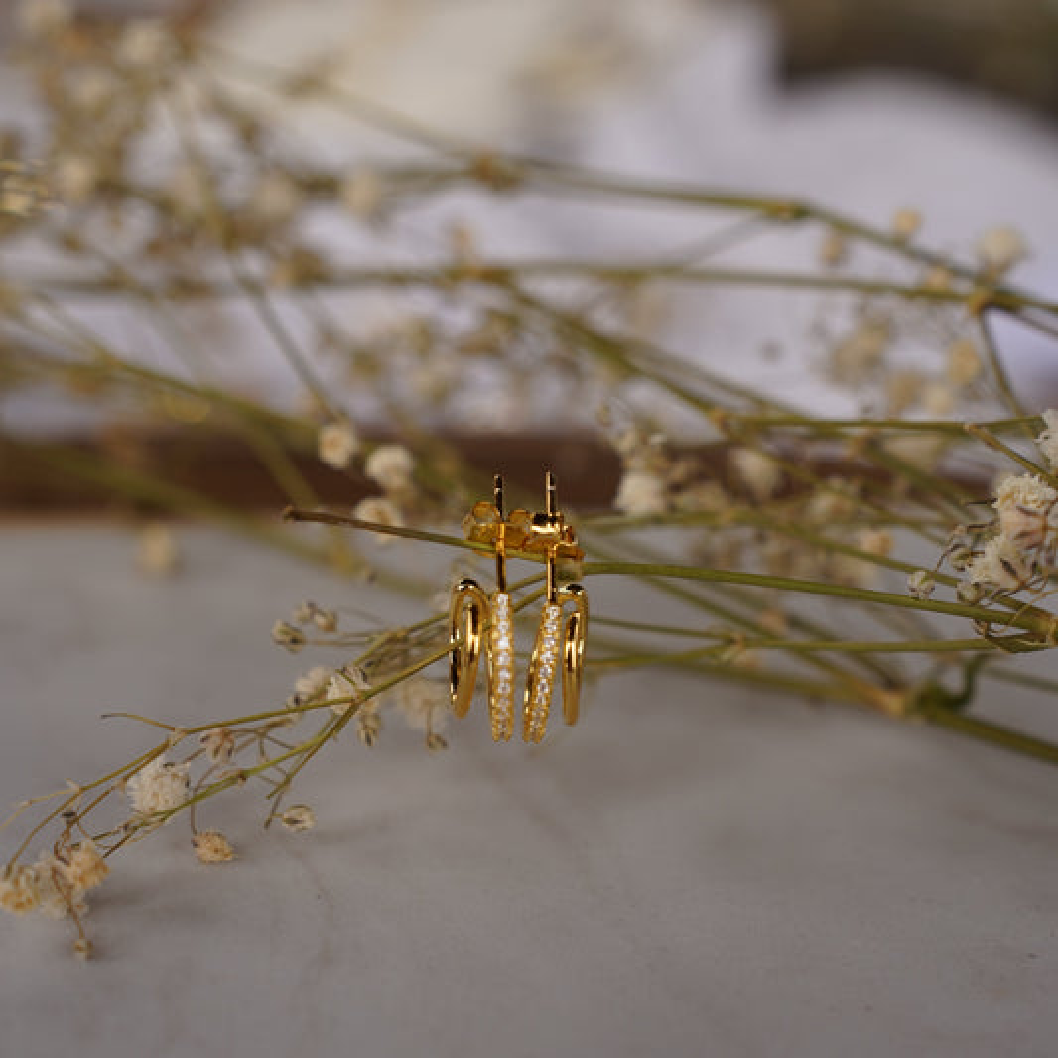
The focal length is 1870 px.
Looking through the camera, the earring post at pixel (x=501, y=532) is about 6.0 in away.
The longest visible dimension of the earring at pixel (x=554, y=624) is 0.9 in.
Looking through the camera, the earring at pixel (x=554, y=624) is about 6.0 in away.
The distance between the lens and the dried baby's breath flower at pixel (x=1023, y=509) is 5.3 in.
